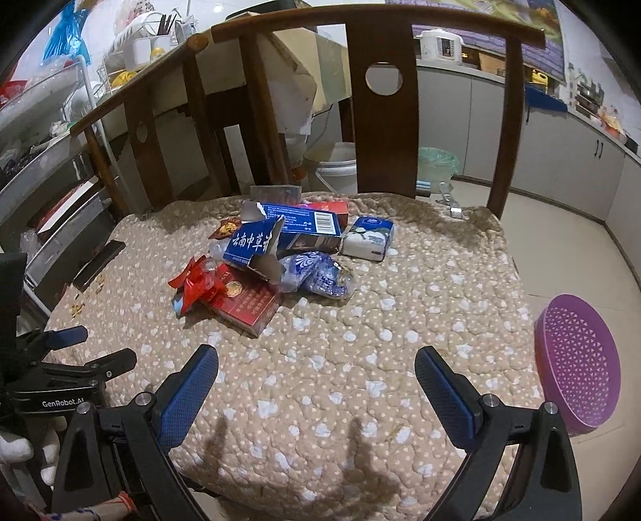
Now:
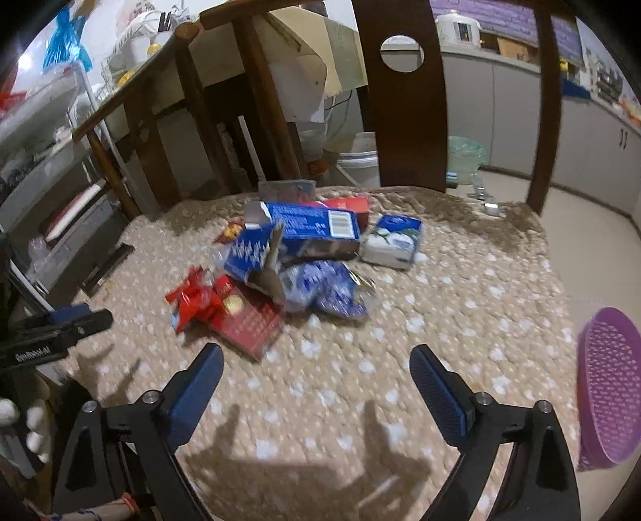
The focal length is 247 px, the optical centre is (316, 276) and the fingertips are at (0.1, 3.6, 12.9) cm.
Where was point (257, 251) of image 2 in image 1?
[259, 240]
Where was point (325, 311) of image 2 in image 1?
[314, 292]
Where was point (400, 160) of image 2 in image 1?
[376, 169]
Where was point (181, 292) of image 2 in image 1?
[185, 278]
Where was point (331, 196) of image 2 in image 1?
[314, 200]
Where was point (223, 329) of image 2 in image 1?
[224, 309]
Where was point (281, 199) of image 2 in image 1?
[271, 201]
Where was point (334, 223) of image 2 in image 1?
[319, 222]
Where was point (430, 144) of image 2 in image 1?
[403, 155]
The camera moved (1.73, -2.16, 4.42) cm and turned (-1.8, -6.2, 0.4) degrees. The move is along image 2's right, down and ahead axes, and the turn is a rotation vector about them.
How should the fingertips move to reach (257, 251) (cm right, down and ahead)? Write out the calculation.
Same point in image 1: (259, 240)
Lens distortion: small
With the camera's turn undone = (259, 240) rotated by (1.8, 6.2, -0.4) degrees = (286, 233)
Parallax in x = 286 − 257 = 29 px
Pixels from centre = 286 − 316 = -30 px
Depth = (focal length × move right − pixels from centre × move ahead) / parallax = (247 × 1.73 − (-30) × 4.42) / 29 = (427.31 − (-132.6)) / 29 = 559.91 / 29 = 19.3 cm
Right of the camera = (x − centre x) × depth / focal length = (257 − 316) × 19.3 / 247 = -4.6 cm
Down from the camera = (y − centre y) × depth / focal length = (251 − 276) × 19.3 / 247 = -2.0 cm
From the fingertips = (right, down, depth) − fingertips = (-4.6, -2.0, 19.3) − (0.1, 3.6, 12.9) = (-4.7, -5.6, 6.4) cm
If I closed now, would that point be between the fingertips? no
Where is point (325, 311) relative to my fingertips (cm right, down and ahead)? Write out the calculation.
Same point in image 1: (314, 292)
Lens distortion: small
With the camera's turn undone = (314, 292) rotated by (1.8, 6.2, -0.4) degrees = (341, 284)
Parallax in y = 284 − 311 = -27 px
Pixels from centre = 284 − 276 = 8 px
Depth = (focal length × move down − pixels from centre × move ahead) / parallax = (247 × (-2.16) − 8 × 4.42) / (-27) = (-533.52 − 35.36) / (-27) = -568.88 / (-27) = 21.1 cm
Right of the camera = (x − centre x) × depth / focal length = (325 − 316) × 21.1 / 247 = 0.8 cm
Down from the camera = (y − centre y) × depth / focal length = (311 − 276) × 21.1 / 247 = 3.0 cm
From the fingertips = (right, down, depth) − fingertips = (0.8, 3.0, 21.1) − (0.1, 3.6, 12.9) = (0.7, -0.6, 8.2) cm
If I closed now, would that point be between the fingertips? no
